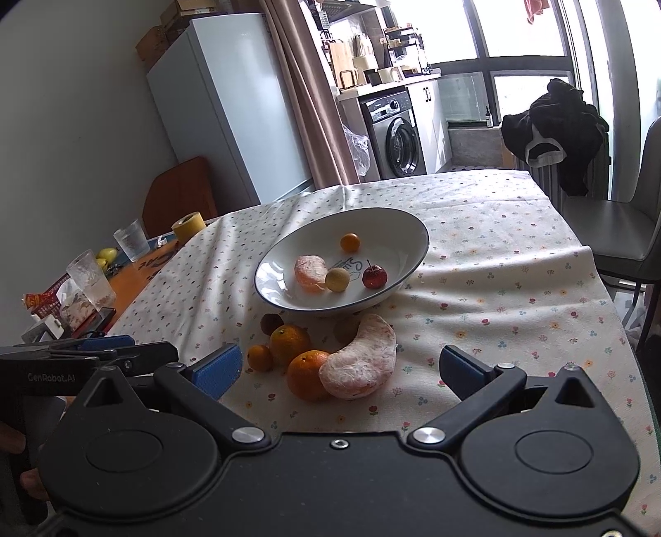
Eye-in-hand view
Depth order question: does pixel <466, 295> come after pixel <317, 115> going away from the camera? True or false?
False

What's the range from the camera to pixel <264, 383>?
Approximately 0.26 m

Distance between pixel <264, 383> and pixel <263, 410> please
Approximately 0.03 m

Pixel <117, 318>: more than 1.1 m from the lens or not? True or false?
False

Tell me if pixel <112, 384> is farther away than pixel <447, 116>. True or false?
False

